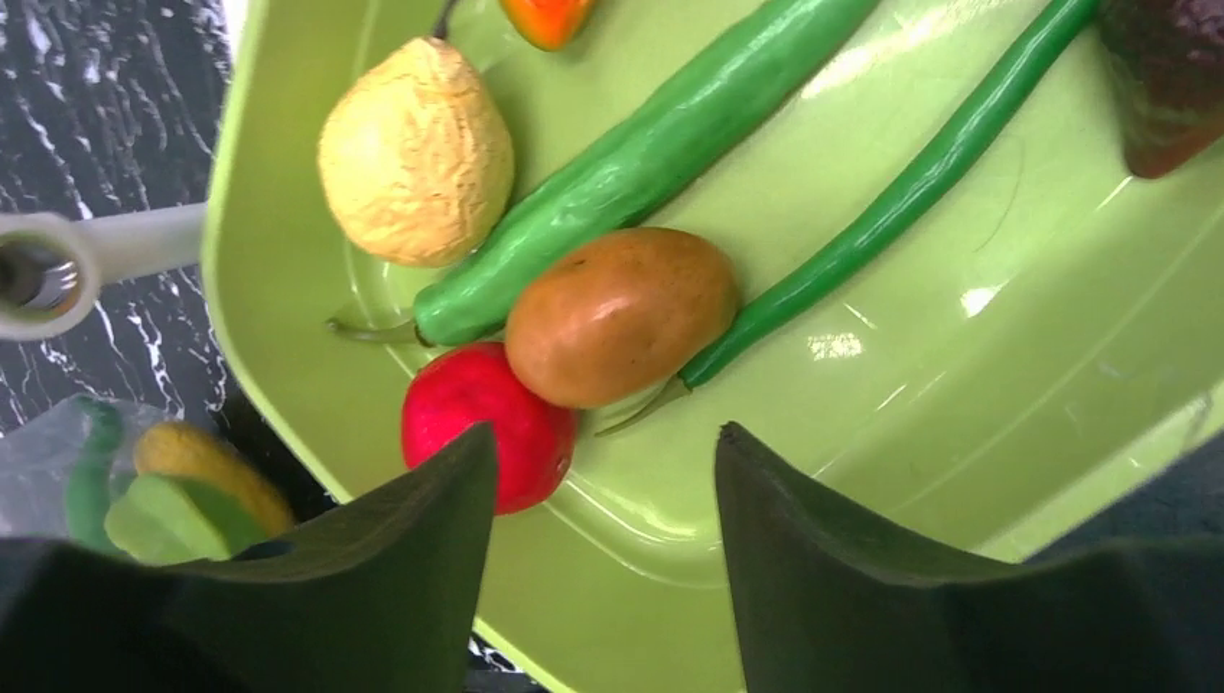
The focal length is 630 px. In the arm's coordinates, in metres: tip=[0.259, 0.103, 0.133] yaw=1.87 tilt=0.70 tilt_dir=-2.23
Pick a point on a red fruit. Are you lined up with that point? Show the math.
Red fruit: at (465, 390)
Going straight down, the gripper lands at: (701, 346)
Gap right in the image ≈ -0.090 m
Gap up in the image ≈ -0.026 m
Image right, in the arm's axes = (cos(yaw), sin(yaw)) = (cos(1.87), sin(1.87)) = (-0.295, 0.956)
Image up, in the arm's axes = (-sin(yaw), cos(yaw)) = (-0.956, -0.295)
Move = gap right × image right + gap up × image up = -0.090 × (-0.295, 0.956) + (-0.026) × (-0.956, -0.295) = (0.051, -0.078) m
Goal = tip + move = (0.259, 0.103) + (0.051, -0.078) = (0.310, 0.025) m
Distance to move = √(0.051² + (-0.078)²) = 0.093 m
Lined up (within 0.02 m)? 0.093 ≥ 0.02, so no
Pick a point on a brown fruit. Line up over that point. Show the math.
Brown fruit: at (631, 303)
Going straight down, the gripper lands at: (701, 346)
Gap right in the image ≈ -0.019 m
Gap up in the image ≈ 0.017 m
Image right, in the arm's axes = (cos(yaw), sin(yaw)) = (cos(1.87), sin(1.87)) = (-0.295, 0.956)
Image up, in the arm's axes = (-sin(yaw), cos(yaw)) = (-0.956, -0.295)
Move = gap right × image right + gap up × image up = -0.019 × (-0.295, 0.956) + 0.017 × (-0.956, -0.295) = (-0.011, -0.023) m
Goal = tip + move = (0.259, 0.103) + (-0.011, -0.023) = (0.248, 0.080) m
Distance to move = √((-0.011)² + (-0.023)²) = 0.025 m
Lined up before moving (within 0.02 m)? 0.025 ≥ 0.02, so no
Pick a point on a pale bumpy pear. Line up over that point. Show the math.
Pale bumpy pear: at (414, 143)
Going straight down, the gripper lands at: (701, 346)
Gap right in the image ≈ -0.100 m
Gap up in the image ≈ 0.066 m
Image right, in the arm's axes = (cos(yaw), sin(yaw)) = (cos(1.87), sin(1.87)) = (-0.295, 0.956)
Image up, in the arm's axes = (-sin(yaw), cos(yaw)) = (-0.956, -0.295)
Move = gap right × image right + gap up × image up = -0.100 × (-0.295, 0.956) + 0.066 × (-0.956, -0.295) = (-0.034, -0.115) m
Goal = tip + move = (0.259, 0.103) + (-0.034, -0.115) = (0.225, -0.012) m
Distance to move = √((-0.034)² + (-0.115)²) = 0.120 m
Lined up before moving (within 0.02 m)? 0.120 ≥ 0.02, so no
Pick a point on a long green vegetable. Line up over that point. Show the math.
Long green vegetable: at (725, 93)
Going straight down, the gripper lands at: (701, 346)
Gap right in the image ≈ -0.002 m
Gap up in the image ≈ 0.082 m
Image right, in the arm's axes = (cos(yaw), sin(yaw)) = (cos(1.87), sin(1.87)) = (-0.295, 0.956)
Image up, in the arm's axes = (-sin(yaw), cos(yaw)) = (-0.956, -0.295)
Move = gap right × image right + gap up × image up = -0.002 × (-0.295, 0.956) + 0.082 × (-0.956, -0.295) = (-0.078, -0.026) m
Goal = tip + move = (0.259, 0.103) + (-0.078, -0.026) = (0.181, 0.077) m
Distance to move = √((-0.078)² + (-0.026)²) = 0.082 m
Lined up before moving (within 0.02 m)? 0.082 ≥ 0.02, so no
